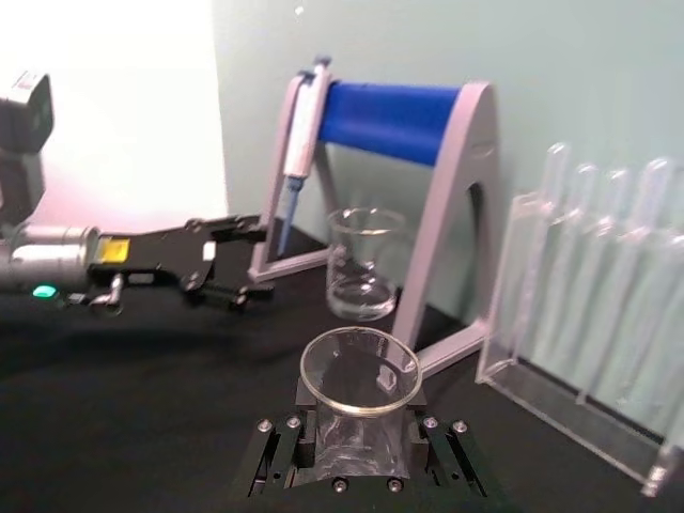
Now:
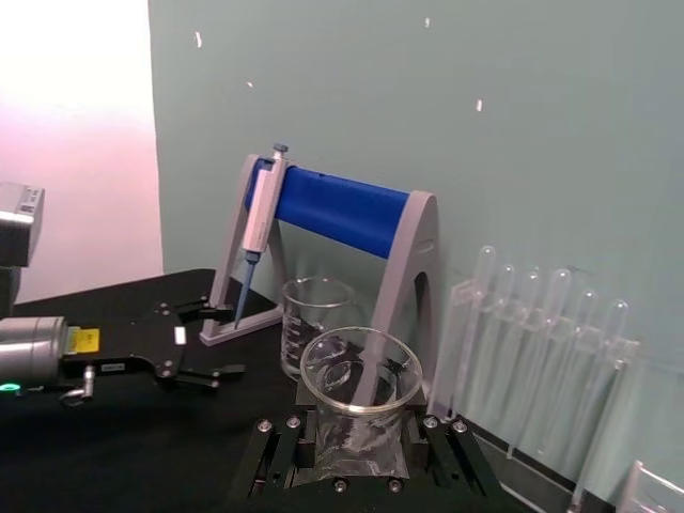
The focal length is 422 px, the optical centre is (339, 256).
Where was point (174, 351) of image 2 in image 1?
[203, 266]
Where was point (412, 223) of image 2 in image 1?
[463, 120]
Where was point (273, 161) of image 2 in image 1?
[314, 75]
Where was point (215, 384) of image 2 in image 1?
[241, 300]
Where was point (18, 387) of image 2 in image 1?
[52, 293]
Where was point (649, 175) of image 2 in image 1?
out of view
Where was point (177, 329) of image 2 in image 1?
[207, 245]
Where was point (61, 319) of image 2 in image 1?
[91, 226]
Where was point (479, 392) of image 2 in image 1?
[548, 331]
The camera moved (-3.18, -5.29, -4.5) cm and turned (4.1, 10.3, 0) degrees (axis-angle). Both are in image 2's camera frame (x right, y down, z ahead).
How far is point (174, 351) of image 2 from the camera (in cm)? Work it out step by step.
Match in image 1: (203, 266)
Lens distortion: small
With the camera's turn undone = (203, 266) rotated by (-4.1, -10.3, 0) degrees = (112, 298)
Shift in x = 112 - 174 = -62 px
Pixels from centre = 112 - 339 = -227 px
Depth = (focal length * move right - pixels from centre * move ahead) / shift = (422 * (-3.18) - (-227) * (-4.5)) / (-62) = (-1341.96 - 1021.5) / (-62) = -2363.46 / (-62) = 38.1 cm
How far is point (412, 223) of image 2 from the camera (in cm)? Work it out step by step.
Match in image 1: (463, 120)
Lens distortion: small
With the camera's turn undone = (463, 120) rotated by (-4.1, -10.3, 0) degrees = (382, 157)
Shift in y = 157 - 223 = -66 px
Pixels from centre = 157 - 256 = -99 px
Depth = (focal length * move down - pixels from centre * move ahead) / shift = (422 * (-5.29) - (-99) * (-4.5)) / (-66) = (-2232.38 - 445.5) / (-66) = -2677.88 / (-66) = 40.6 cm
